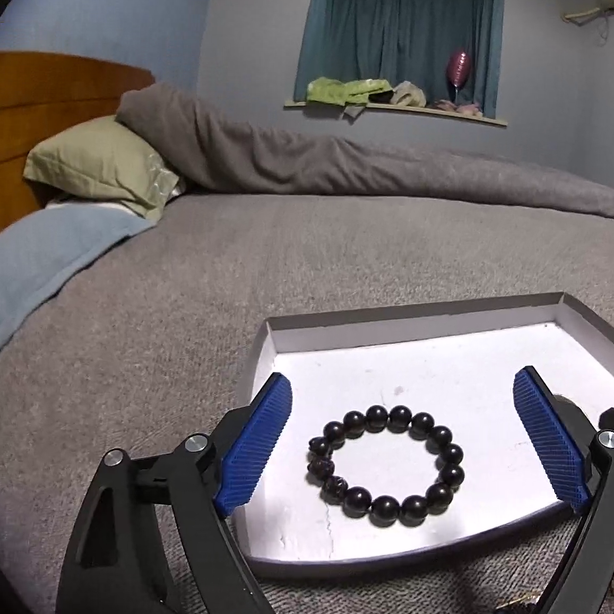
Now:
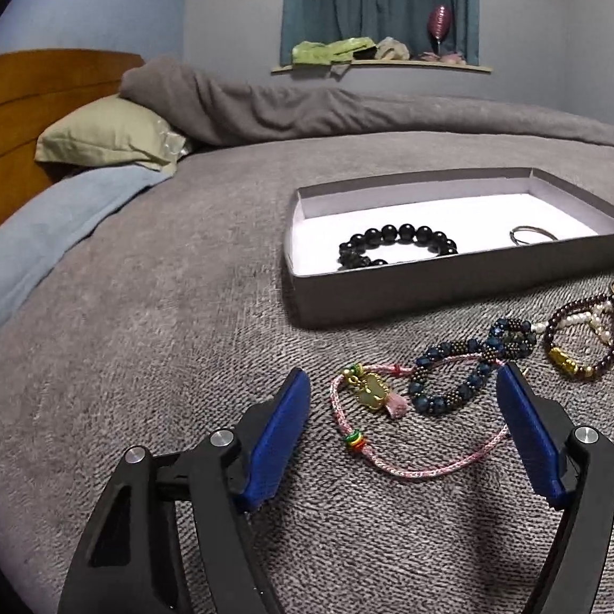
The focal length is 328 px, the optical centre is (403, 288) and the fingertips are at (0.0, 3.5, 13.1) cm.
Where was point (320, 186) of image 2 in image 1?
[297, 315]
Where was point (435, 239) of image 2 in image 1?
[436, 437]
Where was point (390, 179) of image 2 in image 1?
[386, 312]
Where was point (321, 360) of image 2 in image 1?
out of view
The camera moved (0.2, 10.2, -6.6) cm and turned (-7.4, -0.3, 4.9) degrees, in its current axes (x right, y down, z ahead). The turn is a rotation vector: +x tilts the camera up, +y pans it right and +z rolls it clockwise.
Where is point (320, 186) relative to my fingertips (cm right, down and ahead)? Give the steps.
Match in image 1: (297, 315)
Lens distortion: too large to triangulate
Estimated depth ≈ 31.6 cm
Right of the camera ≈ -8.5 cm
Down from the camera ≈ -10.4 cm
Offset = (right, down, depth) − fingertips = (-8.5, -10.4, 31.6) − (0.0, 3.5, 13.1) = (-8.5, -13.9, 18.5) cm
Would the fingertips close on that exact spot? no
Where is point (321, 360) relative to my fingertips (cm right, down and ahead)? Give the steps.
Match in image 1: out of view, so can't triangulate
Estimated depth ≈ 15.1 cm
Right of the camera ≈ -3.9 cm
Down from the camera ≈ 3.5 cm
Offset = (right, down, depth) − fingertips = (-3.9, 3.5, 15.1) − (0.0, 3.5, 13.1) = (-3.9, 0.0, 2.0) cm
Would the fingertips close on that exact spot? no
